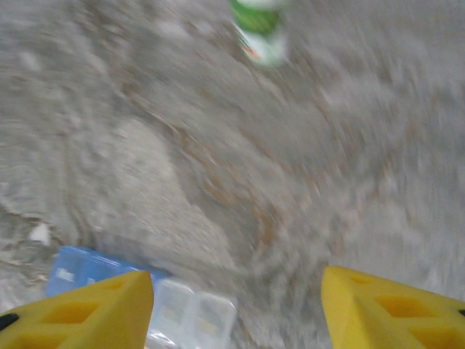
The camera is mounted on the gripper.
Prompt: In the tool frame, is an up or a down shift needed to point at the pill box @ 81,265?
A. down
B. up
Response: A

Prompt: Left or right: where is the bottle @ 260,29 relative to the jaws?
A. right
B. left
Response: A

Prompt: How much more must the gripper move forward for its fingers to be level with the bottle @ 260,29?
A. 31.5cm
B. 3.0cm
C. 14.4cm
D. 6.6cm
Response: C

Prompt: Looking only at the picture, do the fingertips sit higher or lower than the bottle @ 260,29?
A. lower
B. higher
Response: A

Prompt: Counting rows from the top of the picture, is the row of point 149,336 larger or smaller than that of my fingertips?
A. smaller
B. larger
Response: B

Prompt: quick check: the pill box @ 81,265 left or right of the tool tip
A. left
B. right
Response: A

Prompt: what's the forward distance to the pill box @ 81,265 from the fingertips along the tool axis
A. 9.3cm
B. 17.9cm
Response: A

